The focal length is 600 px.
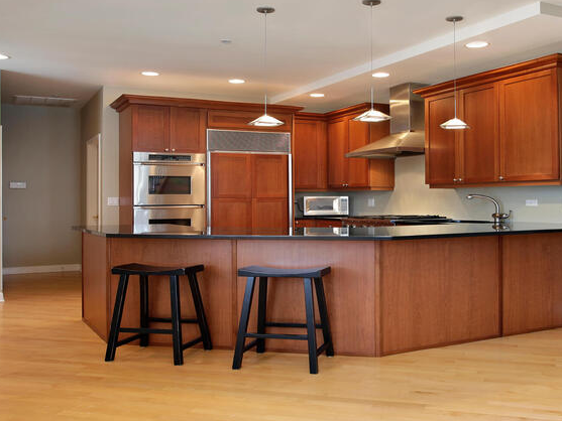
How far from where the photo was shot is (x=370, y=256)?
3.77 metres

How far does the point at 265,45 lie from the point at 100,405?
3.24m

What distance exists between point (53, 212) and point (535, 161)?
258 inches

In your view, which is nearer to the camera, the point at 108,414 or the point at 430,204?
the point at 108,414

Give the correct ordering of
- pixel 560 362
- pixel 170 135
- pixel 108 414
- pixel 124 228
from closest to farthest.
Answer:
pixel 108 414 → pixel 560 362 → pixel 124 228 → pixel 170 135

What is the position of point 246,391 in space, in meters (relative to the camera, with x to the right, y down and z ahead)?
(-0.18, 0.94, 3.14)

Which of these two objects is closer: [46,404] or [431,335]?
[46,404]

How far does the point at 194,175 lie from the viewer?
673 centimetres

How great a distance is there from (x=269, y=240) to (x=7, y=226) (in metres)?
5.79

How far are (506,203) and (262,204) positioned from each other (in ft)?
8.96

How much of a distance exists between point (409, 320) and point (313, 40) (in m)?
2.41

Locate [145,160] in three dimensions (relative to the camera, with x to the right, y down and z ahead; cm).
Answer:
(-143, -53, 653)

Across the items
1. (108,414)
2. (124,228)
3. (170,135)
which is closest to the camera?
(108,414)

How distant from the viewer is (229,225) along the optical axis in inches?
271

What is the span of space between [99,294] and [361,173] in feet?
12.6

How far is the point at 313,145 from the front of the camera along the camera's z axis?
7.94 meters

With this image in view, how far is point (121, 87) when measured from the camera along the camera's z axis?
6976 mm

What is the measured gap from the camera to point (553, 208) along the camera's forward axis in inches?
199

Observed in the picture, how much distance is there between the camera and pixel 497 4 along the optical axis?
394 cm

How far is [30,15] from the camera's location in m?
4.39

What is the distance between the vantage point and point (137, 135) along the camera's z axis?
256 inches

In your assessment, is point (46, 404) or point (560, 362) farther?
point (560, 362)

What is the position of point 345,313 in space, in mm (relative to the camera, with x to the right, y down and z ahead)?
(412, 659, 3833)
